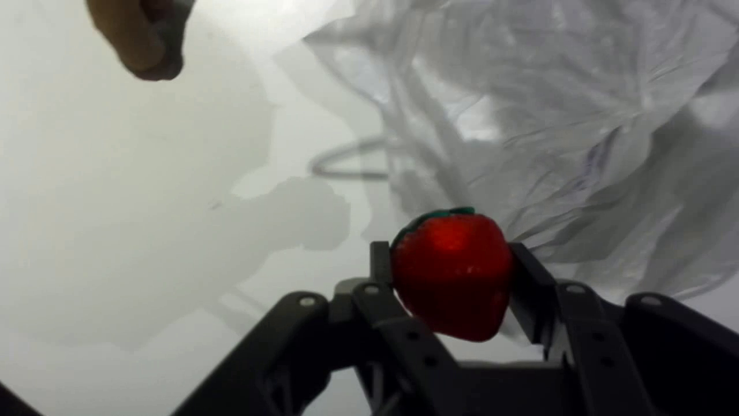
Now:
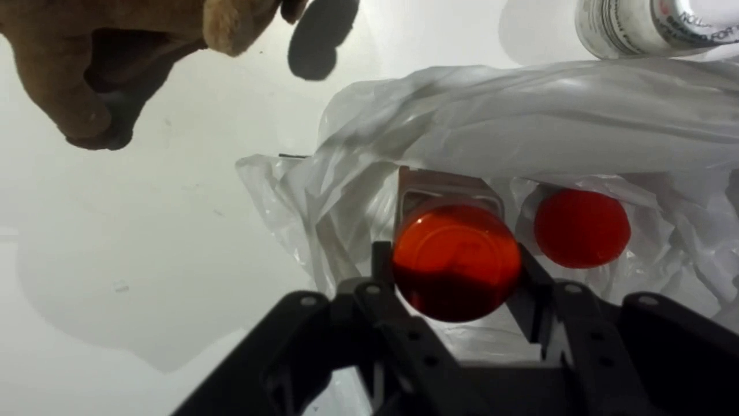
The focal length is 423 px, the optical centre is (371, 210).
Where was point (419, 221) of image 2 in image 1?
moved
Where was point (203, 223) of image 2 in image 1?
[266, 122]
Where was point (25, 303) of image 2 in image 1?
[140, 248]
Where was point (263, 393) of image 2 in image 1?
on the gripper
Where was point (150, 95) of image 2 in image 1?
[185, 17]
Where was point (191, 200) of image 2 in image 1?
[249, 104]
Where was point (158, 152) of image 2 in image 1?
[208, 69]
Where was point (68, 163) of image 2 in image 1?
[135, 108]
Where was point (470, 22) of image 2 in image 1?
out of view
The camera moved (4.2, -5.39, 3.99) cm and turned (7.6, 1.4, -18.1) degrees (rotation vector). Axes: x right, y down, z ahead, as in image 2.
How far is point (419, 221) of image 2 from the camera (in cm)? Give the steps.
Same point in image 1: it moved, so can't triangulate
Depth by eye ≈ 14.9 cm
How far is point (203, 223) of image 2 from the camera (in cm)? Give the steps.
Same point in image 1: (266, 122)
Lens distortion: small
Corrected for the turn = (266, 122) rotated by (-7.6, -1.4, 18.1) degrees = (281, 149)
Parallax in x = 281 - 203 = 78 px
Pixels from centre = 281 - 371 = -90 px
Depth = (focal length * move right - pixels from centre * move ahead) / parallax = (423 * 4.2 - (-90) * 3.99) / 78 = (1776.6 - (-359.1)) / 78 = 2135.7 / 78 = 27.4 cm
